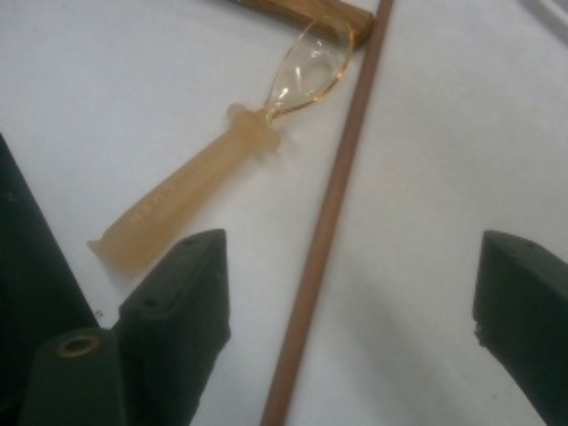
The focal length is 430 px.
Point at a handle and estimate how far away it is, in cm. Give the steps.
Pixel: (137, 235)
Opposite edges: (110, 264), (263, 118)
Apparent span = √((263 − 110)² + (264 − 118)²) = 211 px
True span ≈ 7.7 cm
Depth = focal length × true span / apparent span = 430 × 7.7 / 211 = 15.7 cm
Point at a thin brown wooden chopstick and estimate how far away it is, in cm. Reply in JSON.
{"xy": [290, 350], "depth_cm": 15.2}
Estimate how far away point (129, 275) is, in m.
0.153
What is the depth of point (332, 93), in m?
0.179
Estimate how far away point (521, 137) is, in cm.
16.8
